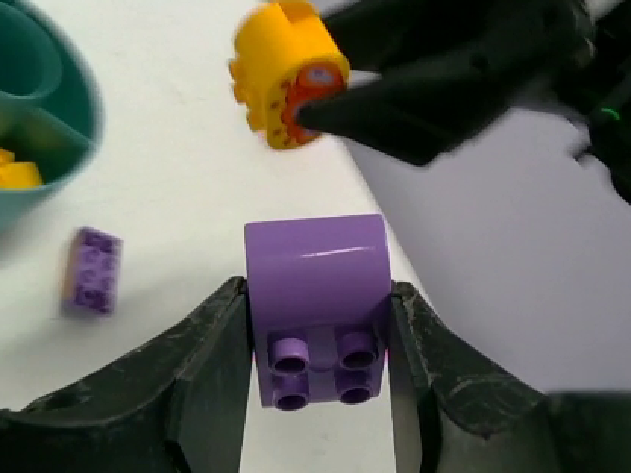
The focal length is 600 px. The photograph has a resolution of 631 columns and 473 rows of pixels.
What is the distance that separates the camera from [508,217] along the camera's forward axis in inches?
31.87

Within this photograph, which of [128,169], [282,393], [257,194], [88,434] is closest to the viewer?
[88,434]

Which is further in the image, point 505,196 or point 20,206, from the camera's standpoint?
point 505,196

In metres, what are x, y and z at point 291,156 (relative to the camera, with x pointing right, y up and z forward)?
(-0.028, 0.097, 0.728)

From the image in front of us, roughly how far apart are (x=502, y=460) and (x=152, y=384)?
0.172 feet

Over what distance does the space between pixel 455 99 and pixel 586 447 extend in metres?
0.240

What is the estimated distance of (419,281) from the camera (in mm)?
884

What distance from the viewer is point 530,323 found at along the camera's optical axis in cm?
83.4

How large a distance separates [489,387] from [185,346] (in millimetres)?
49

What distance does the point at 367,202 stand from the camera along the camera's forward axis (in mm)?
830

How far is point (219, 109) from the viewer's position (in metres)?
0.652

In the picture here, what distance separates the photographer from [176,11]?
66.6 cm

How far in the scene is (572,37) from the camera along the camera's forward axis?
236mm

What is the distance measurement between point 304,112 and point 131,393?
0.605 ft

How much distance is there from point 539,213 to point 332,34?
60.3 cm

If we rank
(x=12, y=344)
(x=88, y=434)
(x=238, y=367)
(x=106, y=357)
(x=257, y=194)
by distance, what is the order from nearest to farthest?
(x=88, y=434)
(x=238, y=367)
(x=12, y=344)
(x=106, y=357)
(x=257, y=194)

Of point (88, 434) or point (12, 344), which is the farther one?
point (12, 344)

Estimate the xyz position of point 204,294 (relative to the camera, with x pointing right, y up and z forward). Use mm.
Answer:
(-97, -51, 526)

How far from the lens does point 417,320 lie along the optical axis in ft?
0.366

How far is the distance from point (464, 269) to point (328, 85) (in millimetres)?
657

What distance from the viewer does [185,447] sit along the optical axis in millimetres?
85

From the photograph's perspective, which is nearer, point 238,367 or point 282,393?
point 238,367

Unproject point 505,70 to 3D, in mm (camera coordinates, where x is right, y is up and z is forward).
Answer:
(81, 70, 247)
